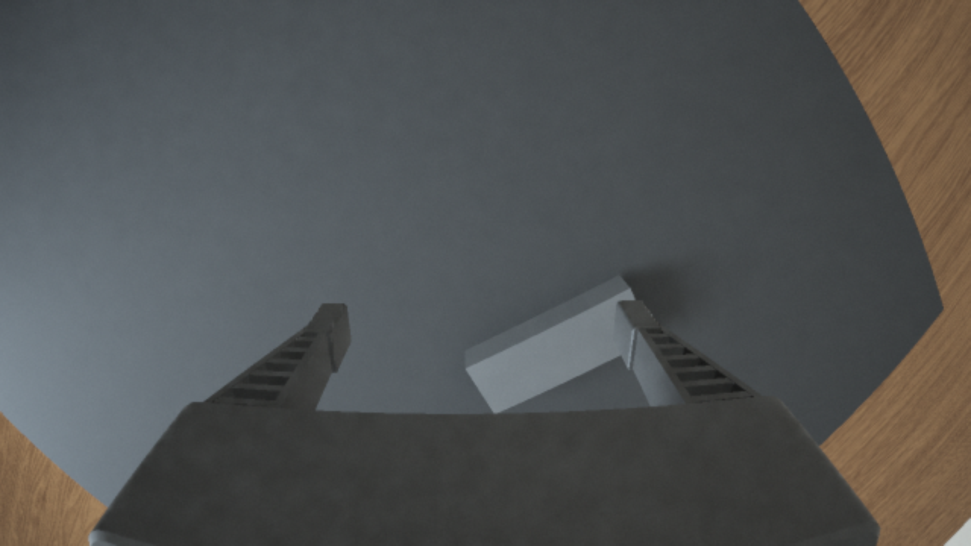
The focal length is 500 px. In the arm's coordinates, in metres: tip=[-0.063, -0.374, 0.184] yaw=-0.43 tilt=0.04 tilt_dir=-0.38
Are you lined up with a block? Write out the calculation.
Block: pixel (548, 348)
Going straight down, the gripper lands at: (471, 227)
Error right in the image ≈ 0.045 m
Error up in the image ≈ -0.070 m
Image right, in the arm's axes = (cos(yaw), sin(yaw)) = (cos(-0.43), sin(-0.43)) = (0.909, -0.417)
Image up, in the arm's axes = (-sin(yaw), cos(yaw)) = (0.417, 0.909)
Move = error right × image right + error up × image up = 0.045 × (0.909, -0.417) + (-0.070) × (0.417, 0.909) = (0.012, -0.082) m
New position = tip + move = (-0.063, -0.374) + (0.012, -0.082) = (-0.051, -0.456) m
Length of the move = √(0.012² + (-0.082)²) = 0.083 m
Lined up (within 0.02 m)? 0.083 ≥ 0.02, so no
